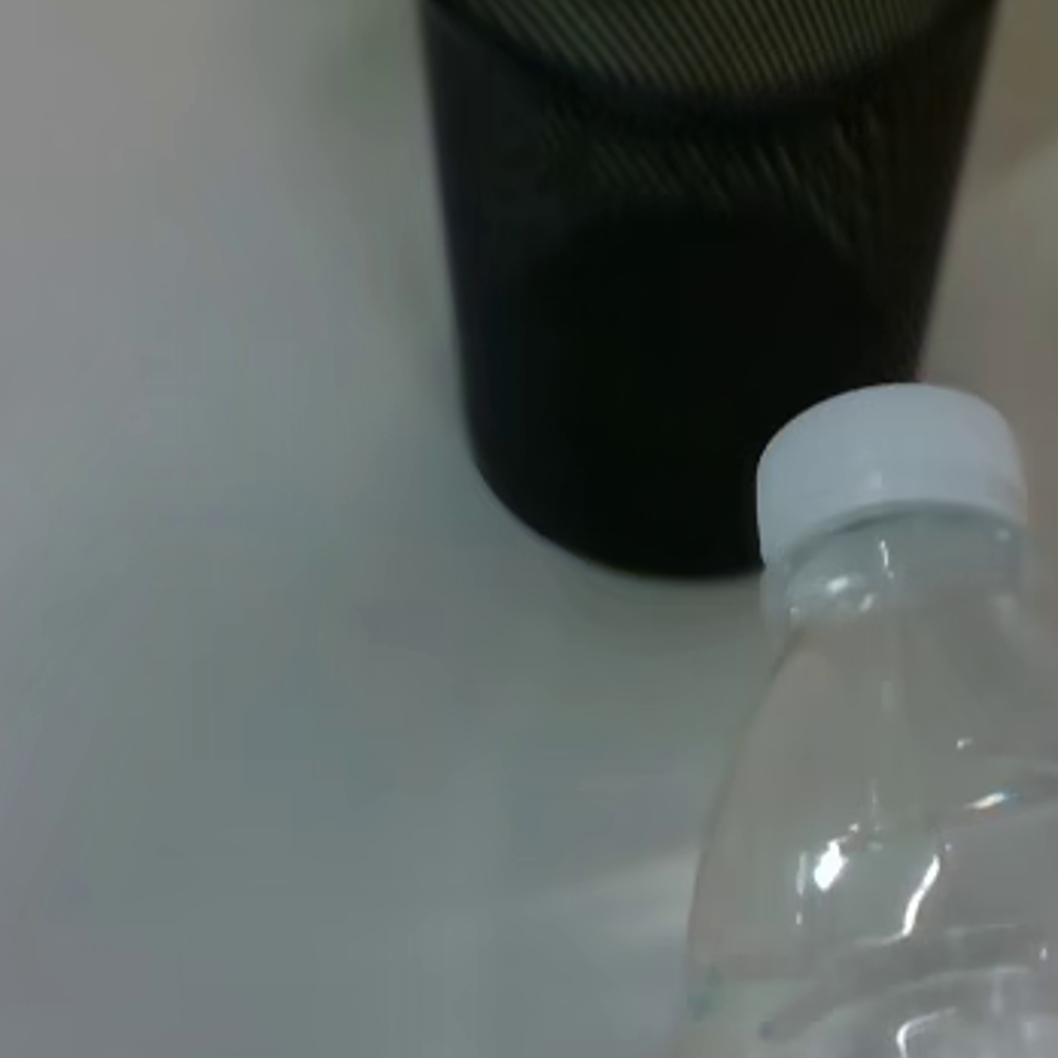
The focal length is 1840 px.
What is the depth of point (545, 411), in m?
0.287
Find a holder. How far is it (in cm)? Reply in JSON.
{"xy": [694, 226], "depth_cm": 24.1}
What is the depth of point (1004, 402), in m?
0.326
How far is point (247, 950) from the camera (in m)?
0.276
